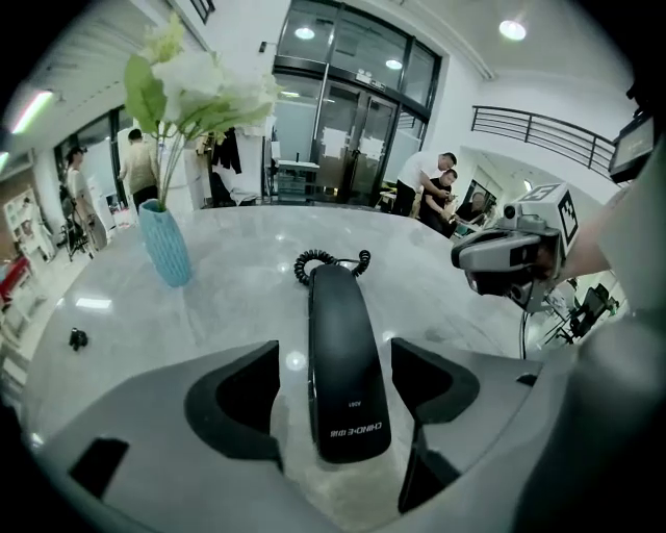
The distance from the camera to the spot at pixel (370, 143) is 2784 mm.
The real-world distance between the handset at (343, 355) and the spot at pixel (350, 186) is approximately 3618 mm.
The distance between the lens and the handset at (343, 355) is 100 mm.
